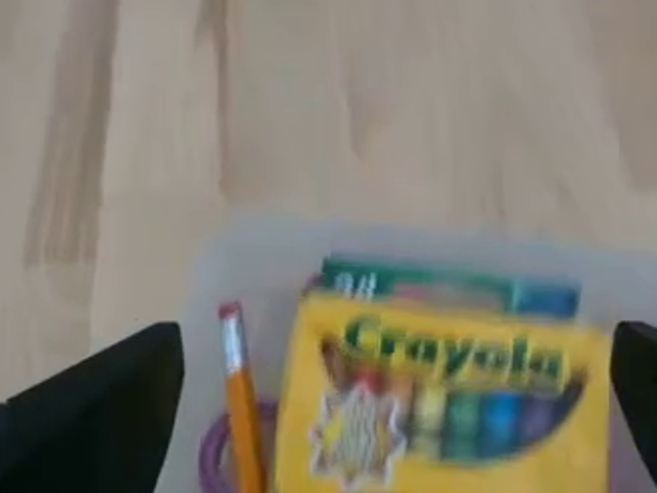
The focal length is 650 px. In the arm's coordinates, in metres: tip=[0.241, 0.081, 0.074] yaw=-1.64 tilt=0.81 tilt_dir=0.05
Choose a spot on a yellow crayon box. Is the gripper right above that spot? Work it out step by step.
Yellow crayon box: pixel (443, 453)
Going straight down, the gripper lands at: (406, 399)
Gap right in the picture ≈ 0.007 m
Gap up in the picture ≈ -0.013 m
Picture right, in the arm's axes = (cos(yaw), sin(yaw)) = (cos(-1.64), sin(-1.64)) = (-0.069, -0.998)
Picture up, in the arm's axes = (-sin(yaw), cos(yaw)) = (0.998, -0.069)
Move = gap right × picture right + gap up × picture up = 0.007 × (-0.069, -0.998) + (-0.013) × (0.998, -0.069) = (-0.013, -0.006) m
Goal = tip + move = (0.241, 0.081) + (-0.013, -0.006) = (0.228, 0.075) m
Distance to move = √((-0.013)² + (-0.006)²) = 0.014 m
Lined up (within 0.02 m)? 0.014 < 0.02, so yes
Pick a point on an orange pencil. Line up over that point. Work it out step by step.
Orange pencil: pixel (241, 423)
Going straight down, the gripper lands at: (406, 399)
Gap right in the picture ≈ -0.044 m
Gap up in the picture ≈ -0.002 m
Picture right, in the arm's axes = (cos(yaw), sin(yaw)) = (cos(-1.64), sin(-1.64)) = (-0.069, -0.998)
Picture up, in the arm's axes = (-sin(yaw), cos(yaw)) = (0.998, -0.069)
Move = gap right × picture right + gap up × picture up = -0.044 × (-0.069, -0.998) + (-0.002) × (0.998, -0.069) = (0.001, 0.044) m
Goal = tip + move = (0.241, 0.081) + (0.001, 0.044) = (0.242, 0.125) m
Distance to move = √(0.001² + 0.044²) = 0.044 m
Already lined up (within 0.02 m)? 0.044 ≥ 0.02, so no
